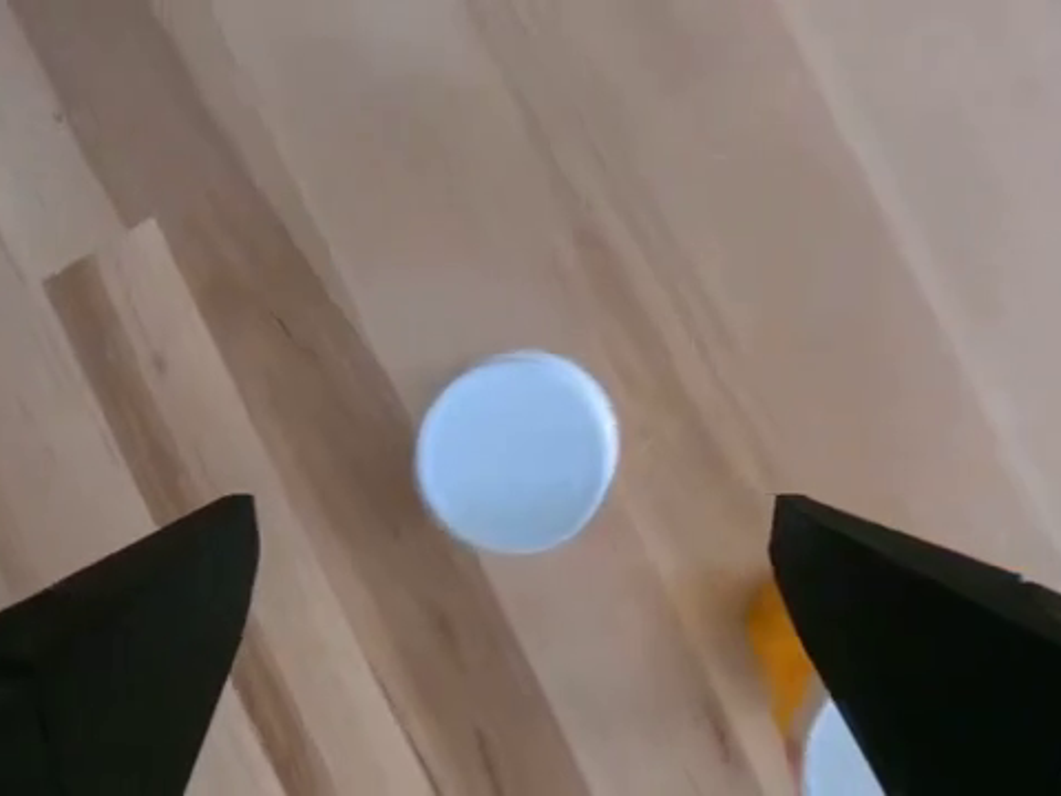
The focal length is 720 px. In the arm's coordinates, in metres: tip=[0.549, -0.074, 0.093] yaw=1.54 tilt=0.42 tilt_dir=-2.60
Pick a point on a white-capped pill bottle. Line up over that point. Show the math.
White-capped pill bottle: pixel (516, 449)
Going straight down, the gripper lands at: (539, 501)
Offset right in the picture ≈ -0.004 m
Offset up in the picture ≈ 0.009 m
Picture right, in the arm's axes = (cos(yaw), sin(yaw)) = (cos(1.54), sin(1.54)) = (0.031, 1.000)
Picture up, in the arm's axes = (-sin(yaw), cos(yaw)) = (-1.000, 0.031)
Move = offset right × picture right + offset up × picture up = -0.004 × (0.031, 1.000) + 0.009 × (-1.000, 0.031) = (-0.009, -0.004) m
Goal = tip + move = (0.549, -0.074) + (-0.009, -0.004) = (0.540, -0.078) m
Length of the move = √((-0.009)² + (-0.004)²) = 0.010 m
Lined up to begin with (within 0.02 m)? 0.010 < 0.02, so yes
